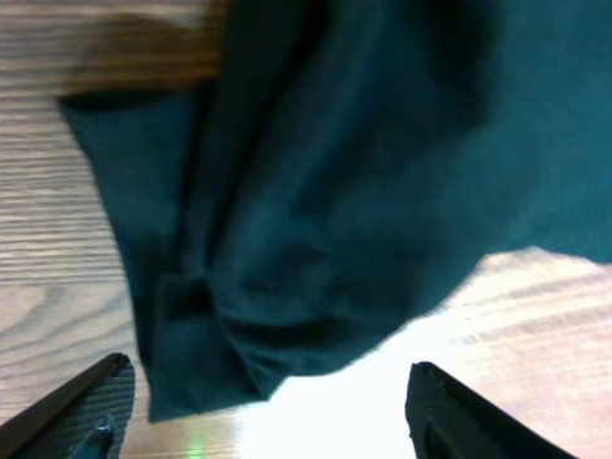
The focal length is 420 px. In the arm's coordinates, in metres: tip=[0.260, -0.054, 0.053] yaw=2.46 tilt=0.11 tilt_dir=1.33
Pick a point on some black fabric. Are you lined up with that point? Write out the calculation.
Black fabric: pixel (415, 134)
Where the gripper would land: (263, 240)
Offset right in the picture ~ 0.046 m
Offset up in the picture ~ 0.037 m
Picture right, in the arm's axes = (cos(yaw), sin(yaw)) = (cos(2.46), sin(2.46)) = (-0.777, 0.630)
Picture up, in the arm's axes = (-sin(yaw), cos(yaw)) = (-0.630, -0.777)
Move = offset right * picture right + offset up * picture up = 0.046 * (-0.777, 0.630) + 0.037 * (-0.630, -0.777) = (-0.059, 0.000) m
Target = tip + move = (0.260, -0.054) + (-0.059, 0.000) = (0.201, -0.054) m
Distance to move = sqrt((-0.059)**2 + 0.000**2) = 0.059 m
Lined up (within 0.02 m)? 0.059 >= 0.02, so no
